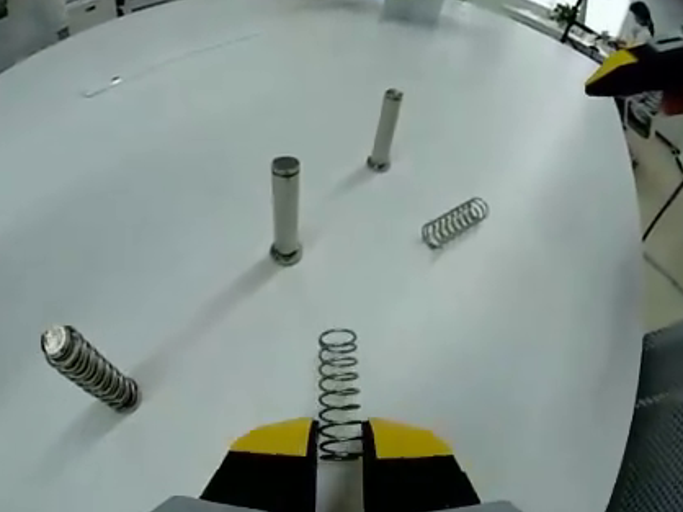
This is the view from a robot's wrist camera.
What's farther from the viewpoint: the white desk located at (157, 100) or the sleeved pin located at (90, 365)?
white desk

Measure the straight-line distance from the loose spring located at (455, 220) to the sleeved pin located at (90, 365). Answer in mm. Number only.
203

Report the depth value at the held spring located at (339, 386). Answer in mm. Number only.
141

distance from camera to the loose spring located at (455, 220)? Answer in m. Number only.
0.207

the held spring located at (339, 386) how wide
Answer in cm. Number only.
1.7

